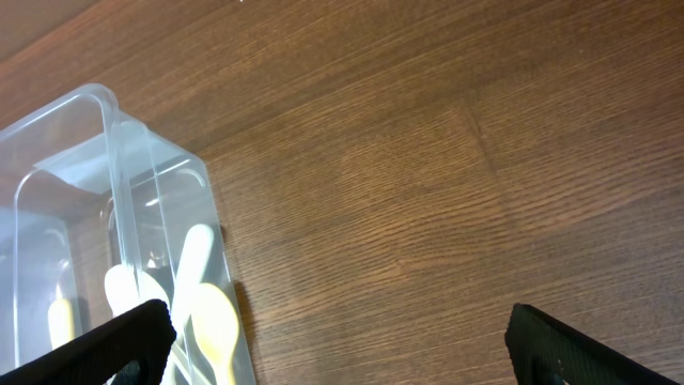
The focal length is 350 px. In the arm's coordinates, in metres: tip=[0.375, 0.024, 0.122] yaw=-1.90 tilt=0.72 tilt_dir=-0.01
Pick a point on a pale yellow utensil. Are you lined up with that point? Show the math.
Pale yellow utensil: at (212, 310)
Where the gripper would land if lowered straight down: (395, 296)
Offset right in the picture ≈ -0.123 m
Offset up in the picture ≈ -0.011 m
Picture right, in the arm's axes = (cos(yaw), sin(yaw)) = (cos(-1.90), sin(-1.90)) = (-0.323, -0.946)
Picture up, in the arm's axes = (-sin(yaw), cos(yaw)) = (0.946, -0.323)
Move = offset right × picture right + offset up × picture up = -0.123 × (-0.323, -0.946) + (-0.011) × (0.946, -0.323) = (0.029, 0.120) m
Target = tip + move = (0.375, 0.024) + (0.029, 0.120) = (0.404, 0.144) m
Distance to move = √(0.029² + 0.120²) = 0.123 m
Lined up (within 0.02 m)? 0.123 ≥ 0.02, so no
